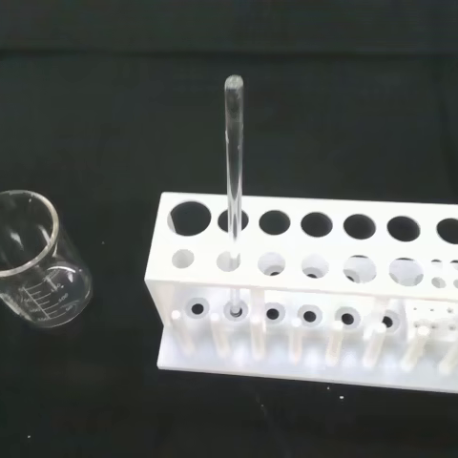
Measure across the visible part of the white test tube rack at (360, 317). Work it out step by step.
Actual size ≈ 13.1 cm
Edges: (322, 381), (331, 201)
Apparent size = sqrt((331 - 322)^2 + (381 - 201)^2) = 180 px
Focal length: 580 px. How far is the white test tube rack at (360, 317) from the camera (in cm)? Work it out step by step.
Depth = focal length * actual size / apparent size = 580 * 13.1 / 180 = 42.2 cm
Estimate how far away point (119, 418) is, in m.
0.419
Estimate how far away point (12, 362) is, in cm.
44.6
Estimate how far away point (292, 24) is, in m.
0.634
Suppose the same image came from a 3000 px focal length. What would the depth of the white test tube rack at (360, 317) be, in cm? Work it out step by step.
Depth = focal length * actual size / apparent size = 3000 * 13.1 / 180 = 218.3 cm
